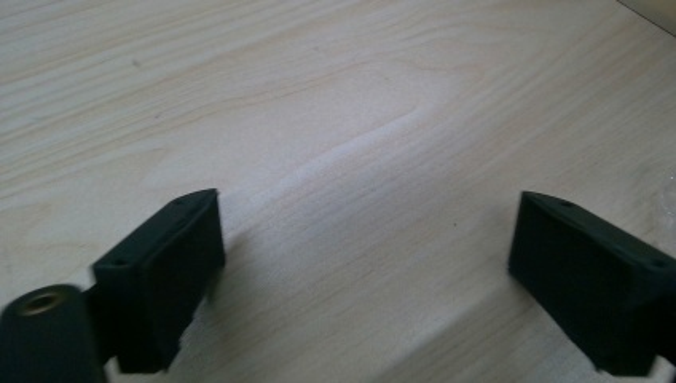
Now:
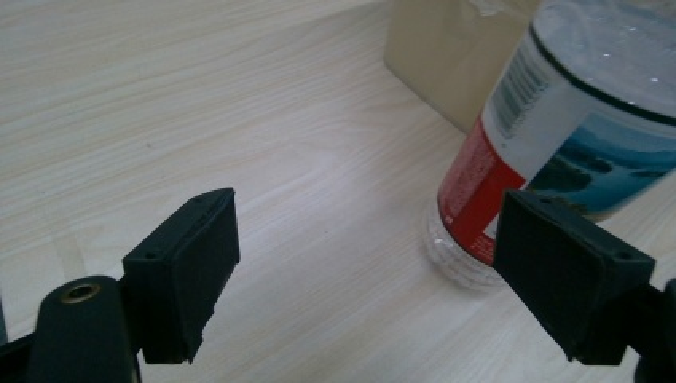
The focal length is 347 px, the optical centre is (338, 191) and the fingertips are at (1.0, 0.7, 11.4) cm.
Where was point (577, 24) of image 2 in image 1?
out of view
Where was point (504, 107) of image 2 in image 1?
out of view
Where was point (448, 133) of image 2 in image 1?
[657, 43]
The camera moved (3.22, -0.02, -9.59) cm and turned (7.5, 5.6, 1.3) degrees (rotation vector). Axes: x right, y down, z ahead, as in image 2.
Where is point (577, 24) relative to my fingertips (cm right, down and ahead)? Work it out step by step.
Same point in image 1: out of view, so can't triangulate
Depth: about 10.2 cm
Right of the camera = (x - centre x) * depth / focal length = (577 - 338) * 10.2 / 347 = 7.0 cm
Down from the camera = (y - centre y) * depth / focal length = (24 - 191) * 10.2 / 347 = -4.9 cm
From the fingertips = (right, down, depth) - fingertips = (7.0, -4.9, 10.2) - (1.0, 0.7, 11.4) = (6.0, -5.6, -1.2) cm
Between the fingers? no
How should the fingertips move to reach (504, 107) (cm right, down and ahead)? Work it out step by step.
Same point in image 1: out of view, so can't triangulate
Depth: about 11.9 cm
Right of the camera = (x - centre x) * depth / focal length = (504 - 338) * 11.9 / 347 = 5.7 cm
Down from the camera = (y - centre y) * depth / focal length = (107 - 191) * 11.9 / 347 = -2.9 cm
From the fingertips = (right, down, depth) - fingertips = (5.7, -2.9, 11.9) - (1.0, 0.7, 11.4) = (4.7, -3.6, 0.5) cm
Between the fingers? no
